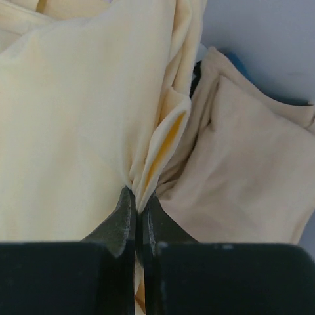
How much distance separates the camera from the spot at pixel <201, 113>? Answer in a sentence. It's about 26.2 cm away.
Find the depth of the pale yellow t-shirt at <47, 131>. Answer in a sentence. It's about 19.0 cm away.
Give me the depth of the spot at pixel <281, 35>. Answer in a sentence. I'd estimate 24.6 cm.
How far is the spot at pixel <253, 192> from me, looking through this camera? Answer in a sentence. The depth is 29.9 cm.
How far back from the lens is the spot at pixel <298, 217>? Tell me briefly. Depth: 33.9 cm.
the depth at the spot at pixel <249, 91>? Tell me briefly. Looks like 28.9 cm.
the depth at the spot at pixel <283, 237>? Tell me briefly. About 33.7 cm from the camera.
